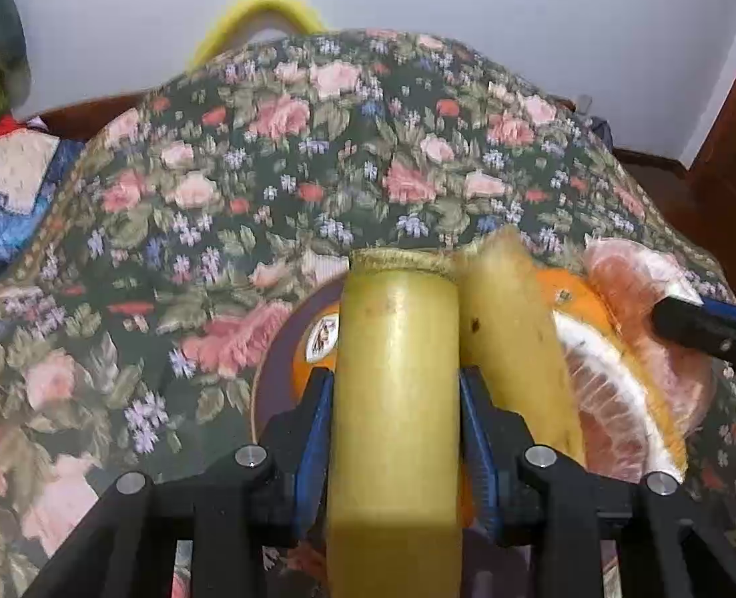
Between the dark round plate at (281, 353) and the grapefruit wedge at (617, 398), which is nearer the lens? The grapefruit wedge is closer to the camera.
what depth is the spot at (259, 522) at About 7 centimeters from the camera.
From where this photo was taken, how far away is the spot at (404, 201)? Depth: 33 centimeters.
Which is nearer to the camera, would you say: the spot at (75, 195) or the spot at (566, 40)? The spot at (75, 195), I think.
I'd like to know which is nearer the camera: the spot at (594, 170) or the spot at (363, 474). It's the spot at (363, 474).
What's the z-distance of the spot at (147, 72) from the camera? Around 105 centimeters.
